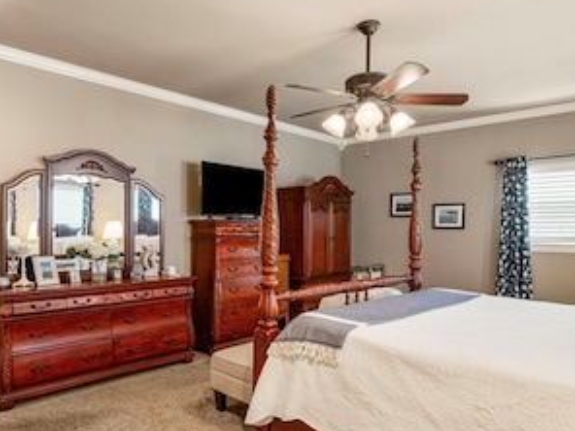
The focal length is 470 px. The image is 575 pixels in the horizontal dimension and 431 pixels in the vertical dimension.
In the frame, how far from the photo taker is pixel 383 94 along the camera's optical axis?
9.93 feet

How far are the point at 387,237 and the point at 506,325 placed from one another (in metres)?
3.88

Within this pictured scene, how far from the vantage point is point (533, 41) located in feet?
11.4

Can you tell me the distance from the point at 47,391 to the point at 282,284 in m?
2.85

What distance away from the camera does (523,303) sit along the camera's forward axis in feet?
10.8

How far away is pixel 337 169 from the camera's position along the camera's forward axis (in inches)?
272

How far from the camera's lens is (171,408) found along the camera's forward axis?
316 centimetres

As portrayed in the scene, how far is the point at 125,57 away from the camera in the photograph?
3667mm

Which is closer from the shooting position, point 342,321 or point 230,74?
point 342,321

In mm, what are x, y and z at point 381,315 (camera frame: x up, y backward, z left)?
(-569, -2655, -518)

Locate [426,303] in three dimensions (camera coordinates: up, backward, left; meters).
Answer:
(-0.58, -3.06, -0.88)

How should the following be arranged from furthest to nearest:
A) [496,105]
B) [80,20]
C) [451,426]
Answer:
1. [496,105]
2. [80,20]
3. [451,426]

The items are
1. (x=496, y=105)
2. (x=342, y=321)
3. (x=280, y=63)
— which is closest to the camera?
(x=342, y=321)

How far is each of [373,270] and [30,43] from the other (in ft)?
15.4

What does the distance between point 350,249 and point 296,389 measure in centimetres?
430

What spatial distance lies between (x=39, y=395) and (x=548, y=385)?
316cm

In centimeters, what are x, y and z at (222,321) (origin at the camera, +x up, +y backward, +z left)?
(-107, -464, 67)

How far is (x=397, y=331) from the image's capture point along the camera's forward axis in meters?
2.33

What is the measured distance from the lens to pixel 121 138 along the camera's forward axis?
14.0 ft

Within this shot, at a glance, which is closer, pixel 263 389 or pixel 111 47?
pixel 263 389

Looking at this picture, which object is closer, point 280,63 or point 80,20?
point 80,20

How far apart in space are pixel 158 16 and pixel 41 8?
2.30 feet

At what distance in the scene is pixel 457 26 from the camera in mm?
3211
